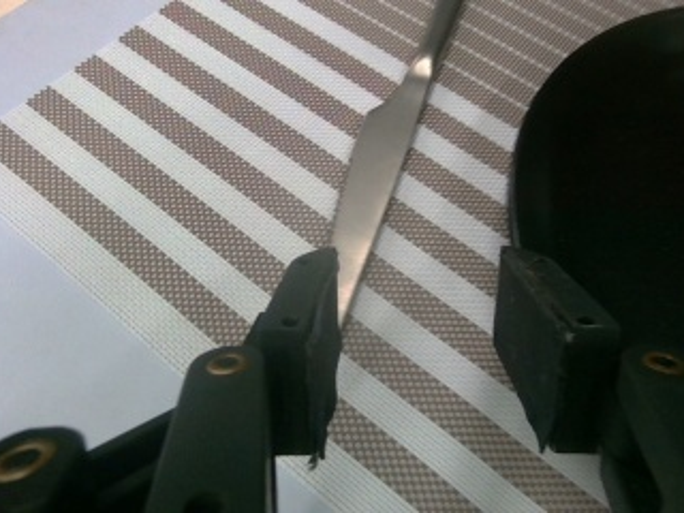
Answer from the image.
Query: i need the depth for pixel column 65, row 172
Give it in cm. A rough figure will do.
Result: 18 cm.
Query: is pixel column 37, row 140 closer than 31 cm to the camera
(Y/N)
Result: Y.
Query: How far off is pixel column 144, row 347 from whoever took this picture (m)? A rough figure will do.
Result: 0.15 m.
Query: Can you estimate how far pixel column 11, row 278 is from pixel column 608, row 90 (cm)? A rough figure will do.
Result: 22 cm.
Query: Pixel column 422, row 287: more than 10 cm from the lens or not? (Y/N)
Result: Y.
